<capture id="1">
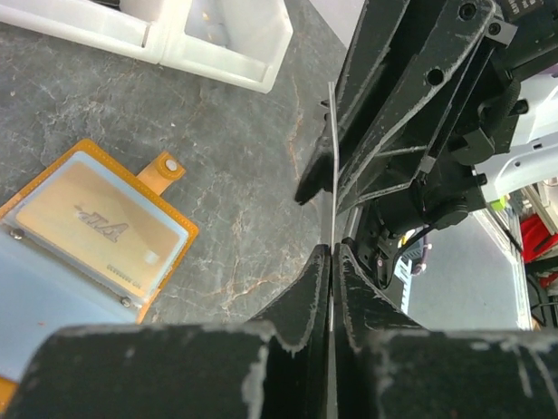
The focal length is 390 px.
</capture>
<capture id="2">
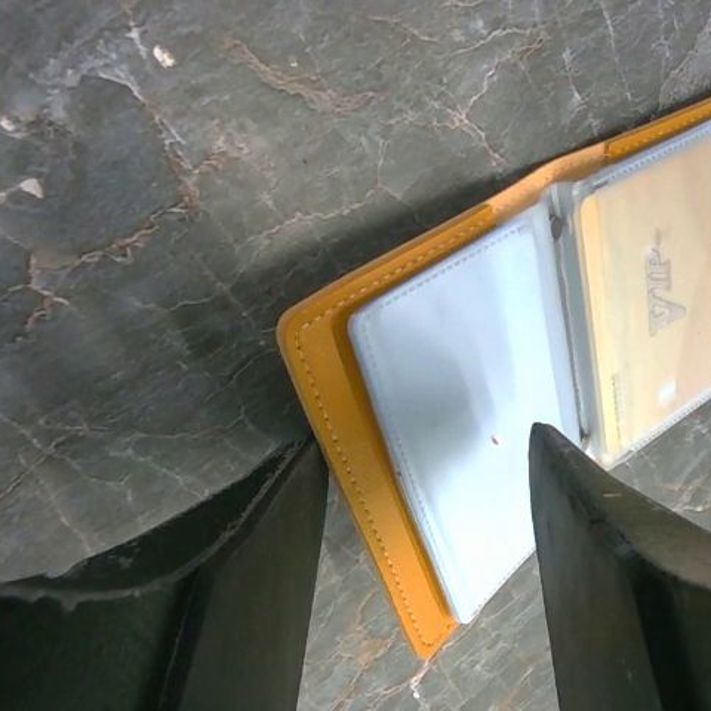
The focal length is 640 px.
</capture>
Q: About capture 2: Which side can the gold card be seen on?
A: right
